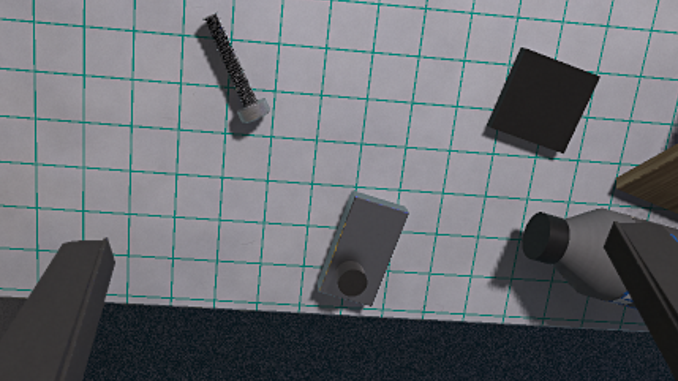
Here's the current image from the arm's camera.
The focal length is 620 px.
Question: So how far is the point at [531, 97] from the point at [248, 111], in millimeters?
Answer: 174

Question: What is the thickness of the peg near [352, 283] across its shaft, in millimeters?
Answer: 18

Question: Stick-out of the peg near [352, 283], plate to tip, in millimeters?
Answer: 13

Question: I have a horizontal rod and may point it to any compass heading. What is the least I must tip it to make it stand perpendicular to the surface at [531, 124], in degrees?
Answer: 90

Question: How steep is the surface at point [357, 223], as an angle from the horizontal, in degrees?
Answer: 0

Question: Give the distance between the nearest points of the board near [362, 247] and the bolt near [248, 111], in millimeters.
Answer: 75

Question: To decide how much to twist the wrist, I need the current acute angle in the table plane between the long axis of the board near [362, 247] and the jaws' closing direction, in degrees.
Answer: 69

